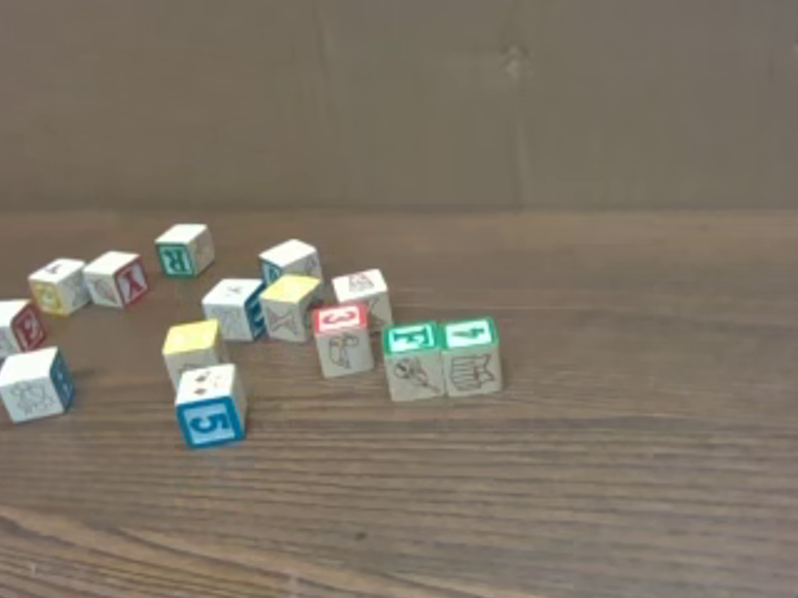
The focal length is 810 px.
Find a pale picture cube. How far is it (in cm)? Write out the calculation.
Location: (33, 382)
Endpoints: (27, 352), (41, 418)
Apparent size = √((41 − 27)² + (418 − 352)²) = 67 px
Actual size ≈ 3.9 cm
Depth = focal length × actual size / apparent size = 810 × 3.9 / 67 = 47.1 cm
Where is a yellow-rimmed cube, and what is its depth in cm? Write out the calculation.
Location: (195, 345)
Endpoints: (164, 358), (222, 342)
Apparent size = √((222 − 164)² + (358 − 342)²) = 60 px
Actual size ≈ 3.4 cm
Depth = focal length × actual size / apparent size = 810 × 3.4 / 60 = 45.9 cm
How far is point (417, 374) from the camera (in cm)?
43.1
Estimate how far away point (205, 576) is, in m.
0.347
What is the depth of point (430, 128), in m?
0.637
